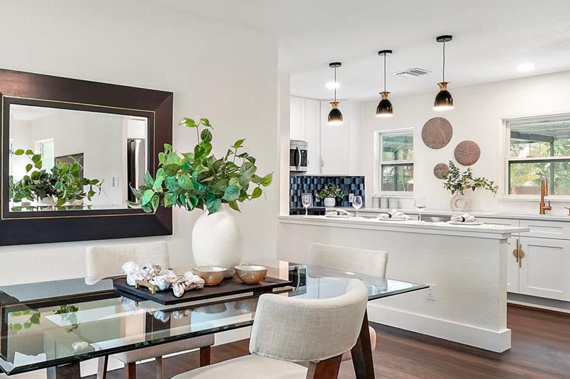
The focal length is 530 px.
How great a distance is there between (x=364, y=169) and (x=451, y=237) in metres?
3.49

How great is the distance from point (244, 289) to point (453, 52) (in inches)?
147

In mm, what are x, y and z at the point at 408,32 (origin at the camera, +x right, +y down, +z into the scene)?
(942, -1246, 4361)

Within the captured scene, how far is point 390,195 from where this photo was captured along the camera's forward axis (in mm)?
7529

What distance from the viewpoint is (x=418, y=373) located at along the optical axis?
3.43m

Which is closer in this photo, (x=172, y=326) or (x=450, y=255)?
(x=172, y=326)

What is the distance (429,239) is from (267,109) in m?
1.65

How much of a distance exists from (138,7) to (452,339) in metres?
3.33

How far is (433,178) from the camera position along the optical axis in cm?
704

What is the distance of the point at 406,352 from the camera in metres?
3.88

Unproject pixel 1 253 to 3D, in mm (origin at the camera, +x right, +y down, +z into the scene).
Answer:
(-1580, 354, 2717)

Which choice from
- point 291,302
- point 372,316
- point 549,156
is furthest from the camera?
point 549,156

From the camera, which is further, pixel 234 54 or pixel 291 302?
pixel 234 54

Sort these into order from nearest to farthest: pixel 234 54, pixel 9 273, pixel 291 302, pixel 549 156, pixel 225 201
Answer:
pixel 291 302, pixel 225 201, pixel 9 273, pixel 234 54, pixel 549 156

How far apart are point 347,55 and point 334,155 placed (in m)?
2.48

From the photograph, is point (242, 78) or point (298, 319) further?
point (242, 78)

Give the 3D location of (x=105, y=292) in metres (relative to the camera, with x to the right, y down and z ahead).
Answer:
(-0.74, 0.42, 2.07)

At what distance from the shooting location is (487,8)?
3.86m

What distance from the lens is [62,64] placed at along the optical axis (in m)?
2.98

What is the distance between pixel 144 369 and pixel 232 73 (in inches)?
87.8

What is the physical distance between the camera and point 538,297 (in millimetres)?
5706

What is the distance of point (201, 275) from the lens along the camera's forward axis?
2.13m

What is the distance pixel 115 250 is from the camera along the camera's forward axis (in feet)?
8.66
